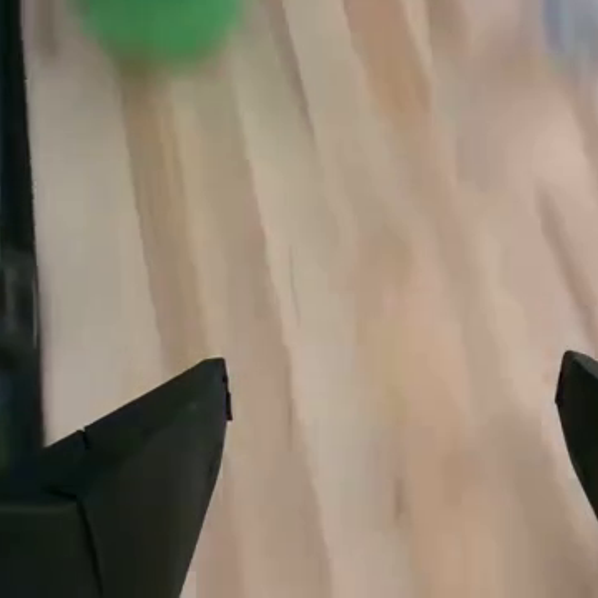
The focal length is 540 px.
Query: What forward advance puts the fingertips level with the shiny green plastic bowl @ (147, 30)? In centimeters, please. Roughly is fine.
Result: Approx. 28 cm.
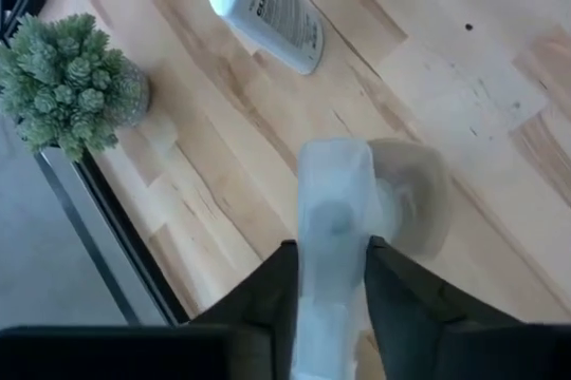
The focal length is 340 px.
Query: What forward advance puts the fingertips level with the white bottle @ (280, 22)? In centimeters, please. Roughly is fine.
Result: Approx. 22 cm.
